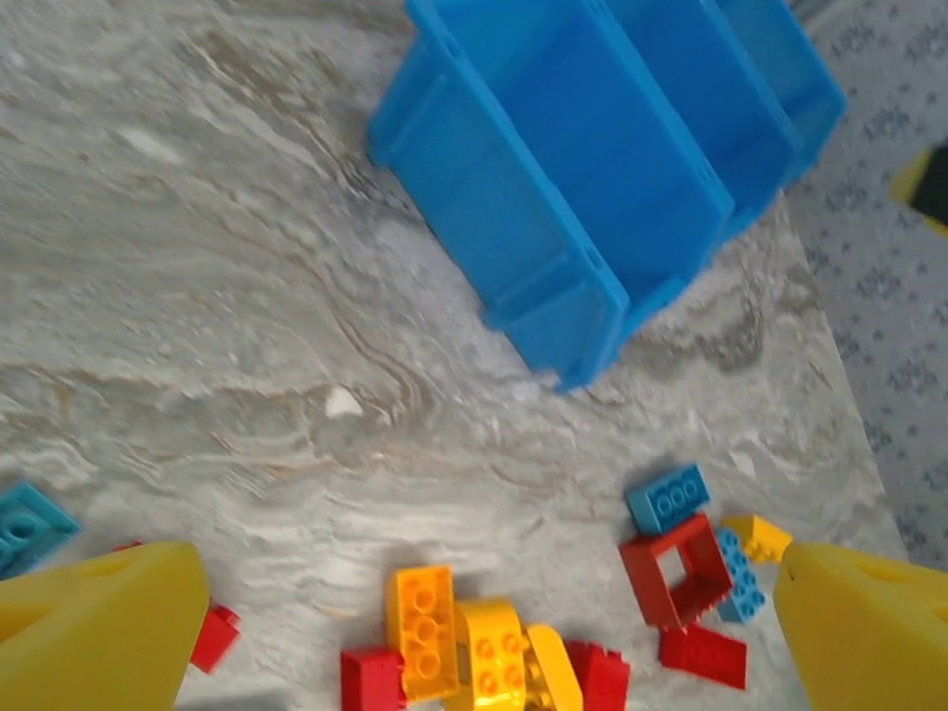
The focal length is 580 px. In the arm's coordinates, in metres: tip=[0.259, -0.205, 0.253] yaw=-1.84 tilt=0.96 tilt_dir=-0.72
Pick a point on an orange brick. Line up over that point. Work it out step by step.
Orange brick: pixel (422, 630)
Where the gripper would land: (234, 583)
Gap right in the picture ≈ 0.095 m
Gap up in the picture ≈ -0.022 m
Picture right, in the arm's axes = (cos(yaw), sin(yaw)) = (cos(-1.84), sin(-1.84)) = (-0.266, -0.964)
Picture up, in the arm's axes = (-sin(yaw), cos(yaw)) = (0.964, -0.266)
Move = gap right * picture right + gap up * picture up = 0.095 * (-0.266, -0.964) + (-0.022) * (0.964, -0.266) = (-0.046, -0.086) m
Goal = tip + move = (0.259, -0.205) + (-0.046, -0.086) = (0.213, -0.291) m
Length of the move = sqrt((-0.046)^2 + (-0.086)^2) = 0.098 m
Lined up already (within 0.02 m)? 0.098 >= 0.02, so no
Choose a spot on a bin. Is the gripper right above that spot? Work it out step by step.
Bin: pixel (502, 252)
Where the gripper would land: (234, 583)
Gap right in the picture ≈ 0.120 m
Gap up in the picture ≈ 0.195 m
Picture right, in the arm's axes = (cos(yaw), sin(yaw)) = (cos(-1.84), sin(-1.84)) = (-0.266, -0.964)
Picture up, in the arm's axes = (-sin(yaw), cos(yaw)) = (0.964, -0.266)
Move = gap right * picture right + gap up * picture up = 0.120 * (-0.266, -0.964) + 0.195 * (0.964, -0.266) = (0.156, -0.168) m
Goal = tip + move = (0.259, -0.205) + (0.156, -0.168) = (0.415, -0.373) m
Length of the move = sqrt(0.156^2 + (-0.168)^2) = 0.229 m
Lined up (within 0.02 m)? 0.229 >= 0.02, so no
